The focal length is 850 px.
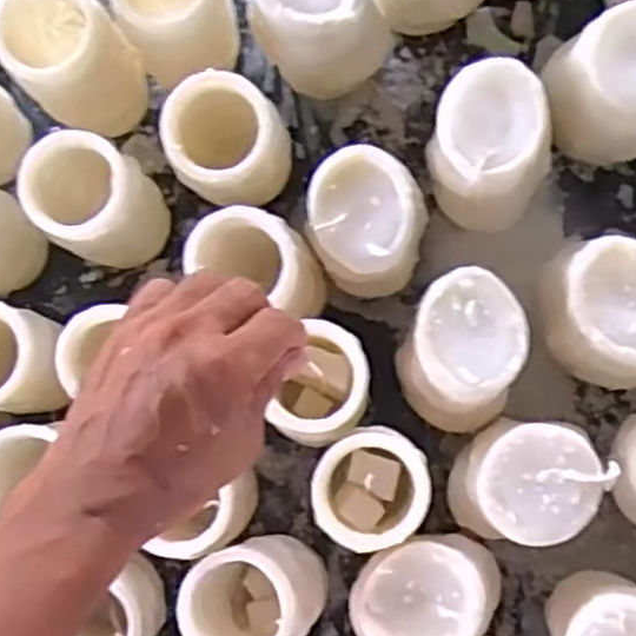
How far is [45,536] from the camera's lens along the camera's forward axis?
33.9cm

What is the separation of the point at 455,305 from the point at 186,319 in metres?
0.150

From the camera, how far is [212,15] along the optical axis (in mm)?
490

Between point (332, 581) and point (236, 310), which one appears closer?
point (236, 310)

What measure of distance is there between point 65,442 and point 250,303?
10.2 centimetres

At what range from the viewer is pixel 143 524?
35.3 cm

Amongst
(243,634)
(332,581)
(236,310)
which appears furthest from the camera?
(332,581)

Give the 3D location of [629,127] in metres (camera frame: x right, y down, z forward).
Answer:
(0.170, -0.103, 0.467)

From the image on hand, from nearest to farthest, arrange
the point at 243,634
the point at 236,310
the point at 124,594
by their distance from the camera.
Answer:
the point at 236,310, the point at 124,594, the point at 243,634

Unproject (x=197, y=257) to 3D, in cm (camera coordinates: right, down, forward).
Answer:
(-6.4, -3.2, 45.4)

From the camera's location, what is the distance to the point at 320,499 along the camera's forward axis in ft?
1.427

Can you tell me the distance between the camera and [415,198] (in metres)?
0.469

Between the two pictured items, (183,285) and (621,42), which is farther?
(621,42)

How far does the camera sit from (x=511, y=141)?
1.473ft

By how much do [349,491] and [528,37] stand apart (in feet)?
1.055

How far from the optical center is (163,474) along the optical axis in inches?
13.83

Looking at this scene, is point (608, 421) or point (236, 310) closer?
point (236, 310)

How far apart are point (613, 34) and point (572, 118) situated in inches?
2.21

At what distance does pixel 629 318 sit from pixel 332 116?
238mm

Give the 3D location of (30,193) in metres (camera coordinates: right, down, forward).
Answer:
(-0.156, -0.067, 0.465)

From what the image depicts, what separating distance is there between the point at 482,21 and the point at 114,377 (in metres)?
0.352

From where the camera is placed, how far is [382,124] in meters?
0.565

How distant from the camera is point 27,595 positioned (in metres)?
0.323
